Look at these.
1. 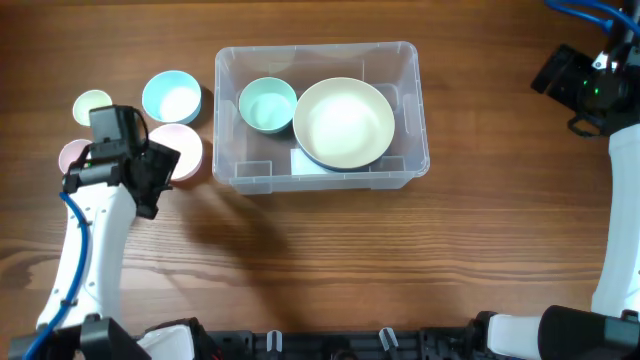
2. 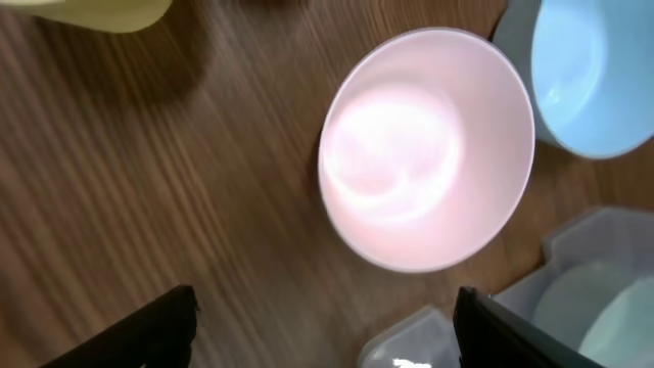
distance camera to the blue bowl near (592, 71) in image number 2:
23.3 cm.
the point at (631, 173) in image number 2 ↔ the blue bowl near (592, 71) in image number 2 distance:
10.3 cm.
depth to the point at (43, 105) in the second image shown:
15.6 cm.
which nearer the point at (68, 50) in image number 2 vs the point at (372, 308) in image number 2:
The point at (68, 50) in image number 2.
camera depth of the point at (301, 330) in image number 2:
21.9 cm.
